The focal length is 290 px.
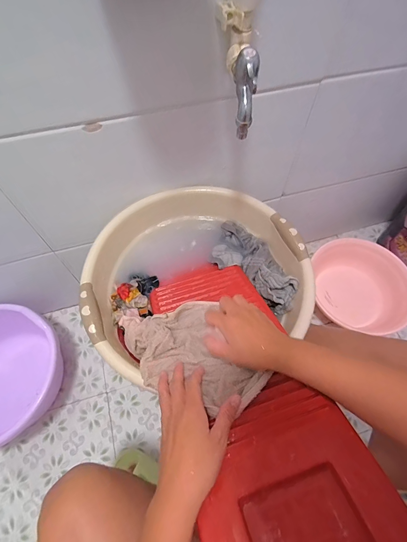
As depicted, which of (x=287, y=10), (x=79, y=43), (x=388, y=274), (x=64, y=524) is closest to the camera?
(x=64, y=524)

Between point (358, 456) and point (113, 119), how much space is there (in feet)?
1.867

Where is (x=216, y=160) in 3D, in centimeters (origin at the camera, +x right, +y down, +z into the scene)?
(2.7, -22.7, 58.6)

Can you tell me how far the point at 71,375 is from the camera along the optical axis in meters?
0.845

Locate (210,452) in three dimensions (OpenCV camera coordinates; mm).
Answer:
(7, 187, 295)

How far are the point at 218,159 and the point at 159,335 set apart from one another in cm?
37.2

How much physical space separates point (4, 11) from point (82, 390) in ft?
2.722

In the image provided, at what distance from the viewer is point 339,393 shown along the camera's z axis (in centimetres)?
31.9

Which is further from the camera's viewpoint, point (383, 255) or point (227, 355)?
point (383, 255)

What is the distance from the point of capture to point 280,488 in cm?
30.3

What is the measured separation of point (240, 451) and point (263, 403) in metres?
0.061

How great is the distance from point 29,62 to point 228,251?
0.453 m

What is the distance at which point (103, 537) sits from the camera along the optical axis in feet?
1.095

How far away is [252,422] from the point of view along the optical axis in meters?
0.347

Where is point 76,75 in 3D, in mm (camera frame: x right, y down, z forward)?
(-187, -288, 420)

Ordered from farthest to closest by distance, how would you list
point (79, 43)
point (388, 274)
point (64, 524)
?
point (388, 274) > point (79, 43) > point (64, 524)

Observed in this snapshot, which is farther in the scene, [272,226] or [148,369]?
[272,226]

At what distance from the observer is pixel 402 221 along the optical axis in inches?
35.96

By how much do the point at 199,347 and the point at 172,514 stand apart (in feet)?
0.662

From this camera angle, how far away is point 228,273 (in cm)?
59.2

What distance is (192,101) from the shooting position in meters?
0.478

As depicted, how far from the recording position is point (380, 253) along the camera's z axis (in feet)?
3.064

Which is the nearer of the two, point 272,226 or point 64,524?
point 64,524
